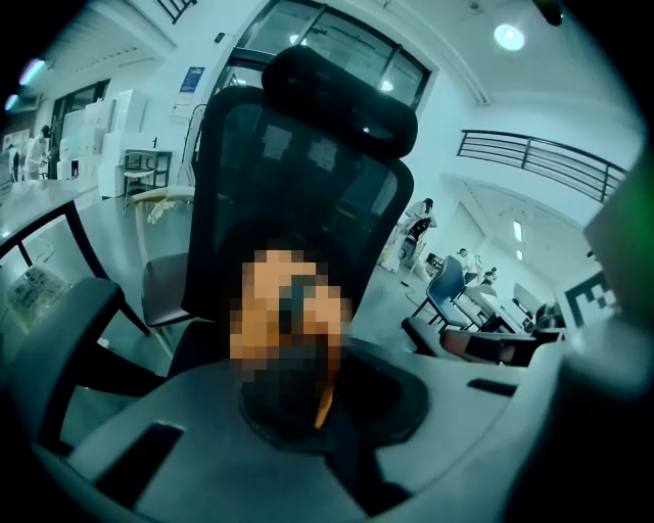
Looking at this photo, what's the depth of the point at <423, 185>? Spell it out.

nine feet

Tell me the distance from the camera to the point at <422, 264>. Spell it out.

eleven feet

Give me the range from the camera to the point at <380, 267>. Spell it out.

nine feet

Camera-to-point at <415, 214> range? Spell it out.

seven feet

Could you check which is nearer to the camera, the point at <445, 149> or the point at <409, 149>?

the point at <409, 149>

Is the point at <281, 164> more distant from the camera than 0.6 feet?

yes

